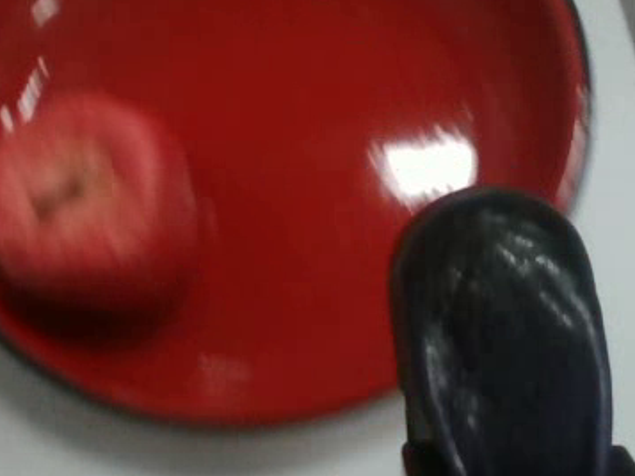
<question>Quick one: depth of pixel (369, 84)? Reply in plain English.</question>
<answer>The depth is 0.423 m.</answer>
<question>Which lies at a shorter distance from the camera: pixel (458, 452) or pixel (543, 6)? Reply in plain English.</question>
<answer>Pixel (458, 452), it seems.</answer>
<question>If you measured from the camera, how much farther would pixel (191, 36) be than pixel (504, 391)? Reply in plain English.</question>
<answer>0.268 m.</answer>
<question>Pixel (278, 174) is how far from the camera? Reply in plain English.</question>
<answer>0.412 m from the camera.</answer>
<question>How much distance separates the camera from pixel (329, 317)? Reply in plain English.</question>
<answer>0.388 m or so.</answer>
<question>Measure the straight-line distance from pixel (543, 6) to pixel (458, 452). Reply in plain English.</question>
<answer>Approximately 0.277 m.</answer>
